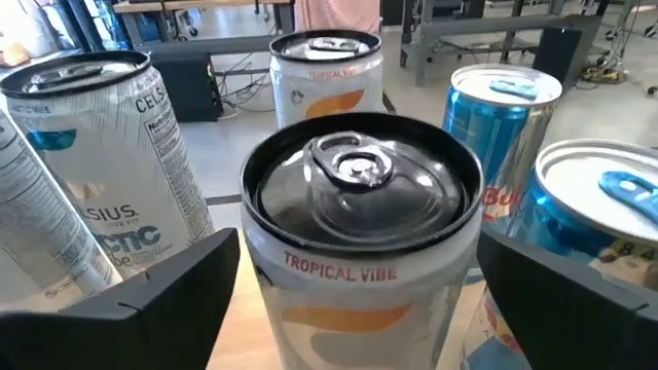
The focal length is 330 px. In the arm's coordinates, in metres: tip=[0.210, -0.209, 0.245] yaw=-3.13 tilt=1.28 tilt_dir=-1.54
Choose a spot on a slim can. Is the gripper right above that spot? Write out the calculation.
Slim can: at (58, 270)
Going straight down, the gripper lands at: (367, 241)
Error right in the image ≈ -0.171 m
Error up in the image ≈ 0.043 m (measured in the arm's xy plane; from this camera angle, the point appears below the landing spot)
Image right, in the arm's axes = (cos(yaw), sin(yaw)) = (cos(-3.13), sin(-3.13)) = (-1.000, -0.012)
Image up, in the arm's axes = (-sin(yaw), cos(yaw)) = (0.012, -1.000)
Move = error right * image right + error up * image up = -0.171 * (-1.000, -0.012) + 0.043 * (0.012, -1.000) = (0.172, -0.041) m
Target = tip + move = (0.210, -0.209) + (0.172, -0.041) = (0.382, -0.250) m
Distance to move = sqrt(0.172^2 + (-0.041)^2) = 0.177 m
Lined up (within 0.02 m)? 0.177 >= 0.02, so no
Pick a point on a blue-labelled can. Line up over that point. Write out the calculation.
Blue-labelled can: at (504, 96)
Going straight down, the gripper lands at: (367, 241)
Error right in the image ≈ 0.073 m
Error up in the image ≈ 0.078 m
Image right, in the arm's axes = (cos(yaw), sin(yaw)) = (cos(-3.13), sin(-3.13)) = (-1.000, -0.012)
Image up, in the arm's axes = (-sin(yaw), cos(yaw)) = (0.012, -1.000)
Move = error right * image right + error up * image up = 0.073 * (-1.000, -0.012) + 0.078 * (0.012, -1.000) = (-0.072, -0.079) m
Target = tip + move = (0.210, -0.209) + (-0.072, -0.079) = (0.138, -0.288) m
Distance to move = sqrt((-0.072)^2 + (-0.079)^2) = 0.107 m
Lined up already (within 0.02 m)? 0.107 >= 0.02, so no
